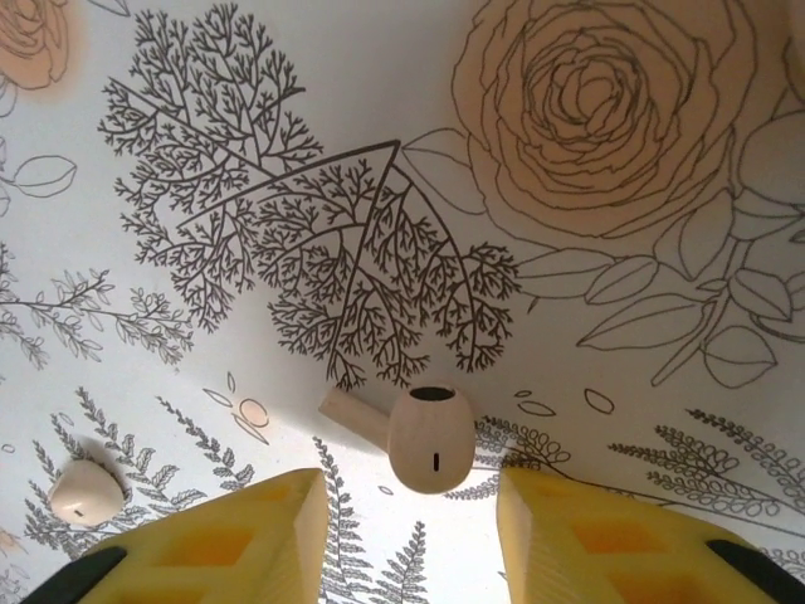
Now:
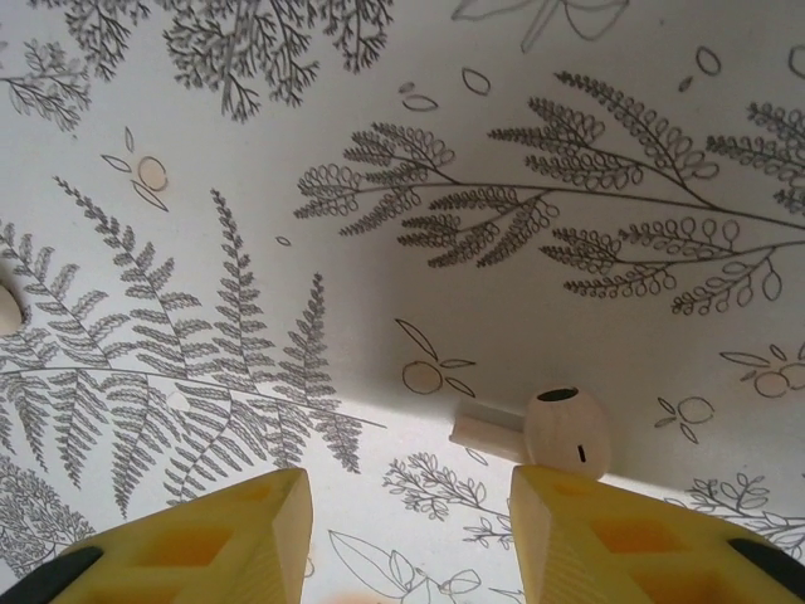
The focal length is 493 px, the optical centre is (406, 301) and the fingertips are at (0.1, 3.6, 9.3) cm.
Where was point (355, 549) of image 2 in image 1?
out of view
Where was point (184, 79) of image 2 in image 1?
[288, 345]
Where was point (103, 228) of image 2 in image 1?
[204, 445]
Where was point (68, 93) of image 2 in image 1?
[172, 335]
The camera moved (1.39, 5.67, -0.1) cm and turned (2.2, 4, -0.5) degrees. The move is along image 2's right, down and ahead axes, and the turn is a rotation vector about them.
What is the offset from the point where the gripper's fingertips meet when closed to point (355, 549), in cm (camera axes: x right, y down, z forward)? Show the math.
In image 1: out of view, so can't triangulate
Depth ≈ 12.7 cm
Right of the camera = (x - centre x) · depth / focal length = (355 - 406) · 12.7 / 493 = -1.3 cm
Down from the camera = (y - centre y) · depth / focal length = (549 - 301) · 12.7 / 493 = 6.4 cm
Offset = (right, down, depth) - fingertips = (-1.3, 6.4, 12.7) - (0.1, 3.6, 9.3) = (-1.4, 2.8, 3.4) cm
If I closed now, would that point be between the fingertips? no
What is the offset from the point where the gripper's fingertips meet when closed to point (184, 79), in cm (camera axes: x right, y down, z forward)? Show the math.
In image 1: (288, 345)
Lens distortion: small
Without the rotation = (288, 345) rotated by (-2.2, -4, 0.5) degrees = (250, 364)
Parallax in y = 364 - 79 = 285 px
Pixels from centre = 364 - 301 = 63 px
Depth = (focal length · move down - pixels from centre · move ahead) / parallax = (493 · 5.67 - 63 · (-0.1)) / 285 = (2795.31 - (-6.3)) / 285 = 2801.61 / 285 = 9.8 cm
Right of the camera = (x - centre x) · depth / focal length = (184 - 406) · 9.8 / 493 = -4.4 cm
Down from the camera = (y - centre y) · depth / focal length = (79 - 301) · 9.8 / 493 = -4.4 cm
Offset = (right, down, depth) - fingertips = (-4.4, -4.4, 9.8) - (0.1, 3.6, 9.3) = (-4.5, -8.0, 0.5) cm
If I closed now, would that point be between the fingertips? no
